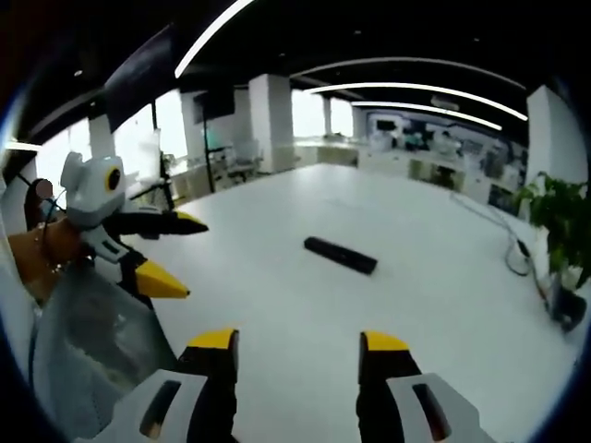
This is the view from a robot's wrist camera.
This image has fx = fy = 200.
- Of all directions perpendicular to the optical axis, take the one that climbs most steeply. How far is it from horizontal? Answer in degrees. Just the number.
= 64
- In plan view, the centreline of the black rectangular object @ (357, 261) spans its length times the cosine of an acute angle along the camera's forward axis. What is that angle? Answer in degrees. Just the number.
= 49
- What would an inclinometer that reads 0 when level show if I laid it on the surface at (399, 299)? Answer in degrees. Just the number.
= 0
